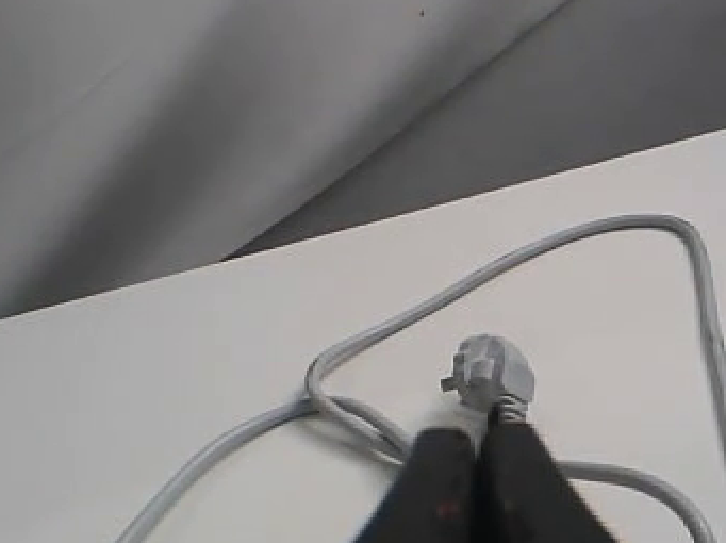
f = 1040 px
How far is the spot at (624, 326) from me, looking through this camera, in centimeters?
51.9 centimeters
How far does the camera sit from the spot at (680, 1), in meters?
1.047 meters
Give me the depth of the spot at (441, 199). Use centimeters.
103.8 centimeters
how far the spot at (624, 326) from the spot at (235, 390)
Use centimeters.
20.5 centimeters
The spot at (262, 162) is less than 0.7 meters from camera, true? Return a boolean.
false
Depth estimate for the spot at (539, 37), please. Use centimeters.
101.4 centimeters
